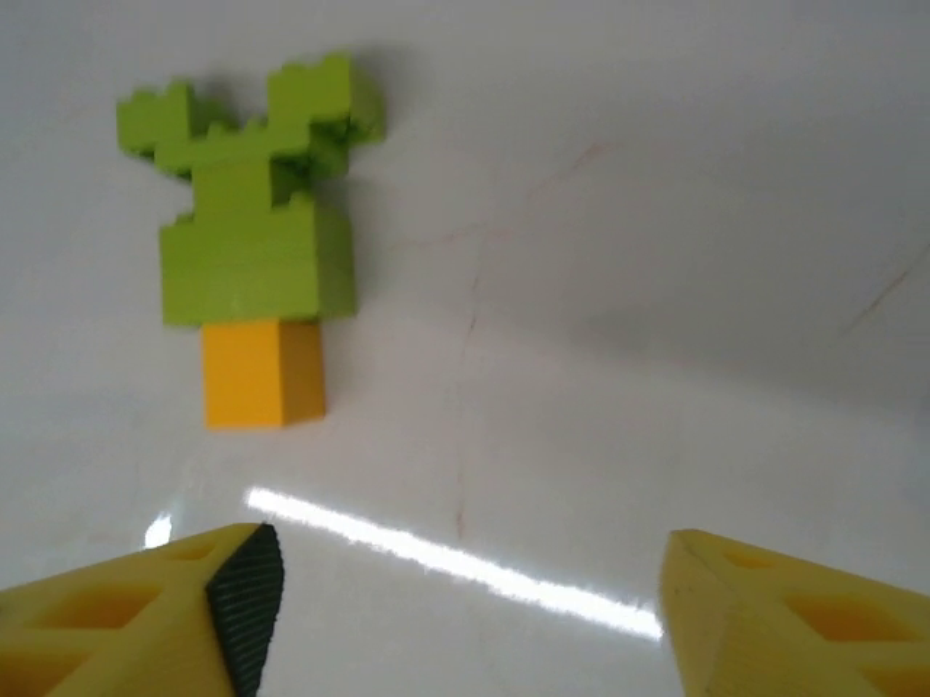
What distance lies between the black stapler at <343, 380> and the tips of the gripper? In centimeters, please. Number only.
Not in frame
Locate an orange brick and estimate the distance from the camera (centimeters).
<260, 372>, 19.8 cm
